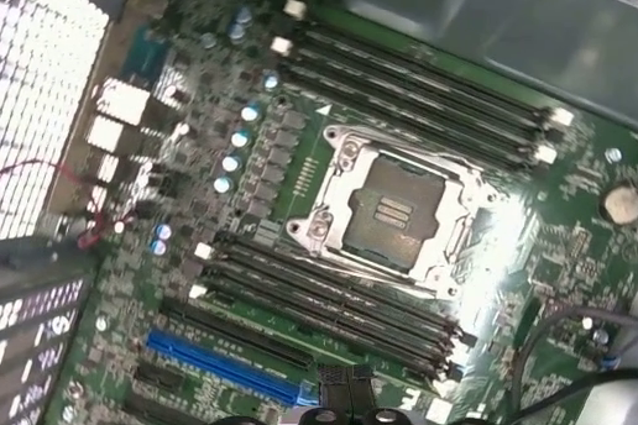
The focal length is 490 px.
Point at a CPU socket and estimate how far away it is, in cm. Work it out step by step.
Location: (396, 205)
Edge pixels: (322, 184), (466, 239)
Size in the image = √((466 - 322)² + (239 - 184)²) = 154 px
True size ≈ 8.5 cm
Distance from the camera = focal length · true size / size in the image = 490 · 8.5 / 154 = 27.0 cm
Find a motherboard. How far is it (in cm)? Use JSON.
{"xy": [371, 201], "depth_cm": 26.8}
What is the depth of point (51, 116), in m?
0.217
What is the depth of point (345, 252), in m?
0.268
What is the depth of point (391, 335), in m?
0.274
